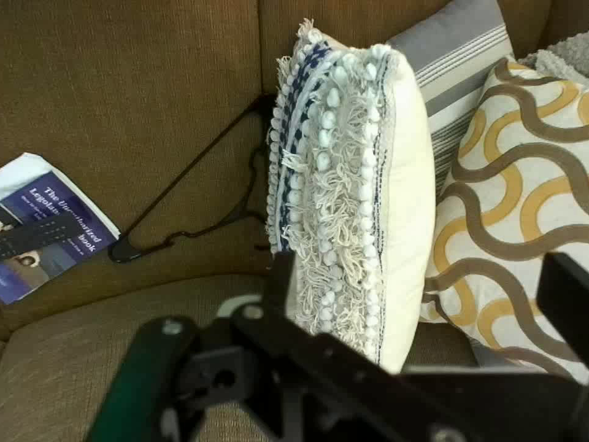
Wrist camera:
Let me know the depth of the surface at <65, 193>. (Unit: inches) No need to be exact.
31 inches

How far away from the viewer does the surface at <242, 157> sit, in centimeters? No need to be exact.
82 centimeters

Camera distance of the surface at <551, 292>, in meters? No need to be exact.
0.14 meters

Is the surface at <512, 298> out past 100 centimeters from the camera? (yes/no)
No

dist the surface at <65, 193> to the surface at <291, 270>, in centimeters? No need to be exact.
74 centimeters

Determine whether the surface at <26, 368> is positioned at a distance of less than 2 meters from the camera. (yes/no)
Yes

